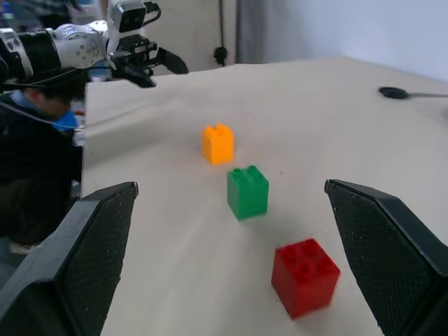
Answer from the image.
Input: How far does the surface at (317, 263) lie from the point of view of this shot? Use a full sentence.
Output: The camera sees the surface at (317, 263) at a depth of 17.0 centimetres.
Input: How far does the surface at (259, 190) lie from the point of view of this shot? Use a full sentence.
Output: The camera sees the surface at (259, 190) at a depth of 24.8 centimetres.
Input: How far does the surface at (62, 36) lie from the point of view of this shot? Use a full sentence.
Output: The camera sees the surface at (62, 36) at a depth of 36.5 centimetres.
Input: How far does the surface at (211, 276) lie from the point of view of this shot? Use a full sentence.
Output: The camera sees the surface at (211, 276) at a depth of 21.5 centimetres.
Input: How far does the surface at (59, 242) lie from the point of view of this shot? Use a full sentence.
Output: The camera sees the surface at (59, 242) at a depth of 6.1 centimetres.
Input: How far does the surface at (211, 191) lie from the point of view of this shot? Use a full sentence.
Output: The camera sees the surface at (211, 191) at a depth of 30.6 centimetres.
